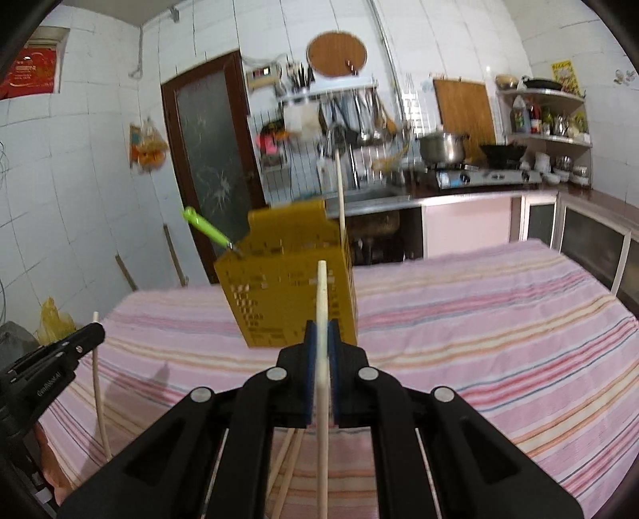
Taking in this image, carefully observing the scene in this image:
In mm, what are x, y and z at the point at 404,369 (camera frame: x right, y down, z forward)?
(90, 114, 234)

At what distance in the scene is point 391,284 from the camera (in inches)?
15.15

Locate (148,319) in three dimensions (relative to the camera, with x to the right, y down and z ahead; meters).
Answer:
(-0.354, 0.119, 0.409)

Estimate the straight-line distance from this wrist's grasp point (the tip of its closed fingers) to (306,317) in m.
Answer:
0.155

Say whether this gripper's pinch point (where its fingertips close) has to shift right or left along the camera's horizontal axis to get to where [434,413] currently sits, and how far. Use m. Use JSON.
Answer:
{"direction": "right", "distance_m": 0.032}

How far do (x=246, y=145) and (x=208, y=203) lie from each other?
1.616 ft

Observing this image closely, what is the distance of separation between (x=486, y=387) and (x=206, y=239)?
1831 mm

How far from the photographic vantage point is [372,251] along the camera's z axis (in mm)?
1441

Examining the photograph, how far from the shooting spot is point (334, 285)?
0.257 meters

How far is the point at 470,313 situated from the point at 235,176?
5.161 feet

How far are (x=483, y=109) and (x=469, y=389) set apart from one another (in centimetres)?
180.8

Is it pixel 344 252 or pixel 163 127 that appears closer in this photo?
pixel 344 252

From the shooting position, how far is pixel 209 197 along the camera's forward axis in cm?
156.3

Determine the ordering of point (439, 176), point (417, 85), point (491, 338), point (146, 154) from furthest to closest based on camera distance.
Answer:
point (146, 154) → point (417, 85) → point (439, 176) → point (491, 338)

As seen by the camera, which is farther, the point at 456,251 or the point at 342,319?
the point at 456,251

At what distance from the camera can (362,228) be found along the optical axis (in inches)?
42.65

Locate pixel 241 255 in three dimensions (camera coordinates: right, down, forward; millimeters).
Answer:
(-106, -9, 318)

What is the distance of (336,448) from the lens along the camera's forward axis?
16.8cm

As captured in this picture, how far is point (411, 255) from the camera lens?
3.701ft

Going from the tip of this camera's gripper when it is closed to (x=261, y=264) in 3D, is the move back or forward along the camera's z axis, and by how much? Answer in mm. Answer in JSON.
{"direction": "forward", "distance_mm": 129}

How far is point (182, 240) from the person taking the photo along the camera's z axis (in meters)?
1.686

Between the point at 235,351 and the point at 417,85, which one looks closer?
the point at 235,351

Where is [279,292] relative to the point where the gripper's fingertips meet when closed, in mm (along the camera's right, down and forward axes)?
(-47, -2, 141)

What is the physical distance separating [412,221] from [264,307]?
0.918 m

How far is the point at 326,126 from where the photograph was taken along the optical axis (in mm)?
1272

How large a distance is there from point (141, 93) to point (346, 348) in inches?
87.68

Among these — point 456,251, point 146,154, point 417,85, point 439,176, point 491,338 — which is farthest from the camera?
point 146,154
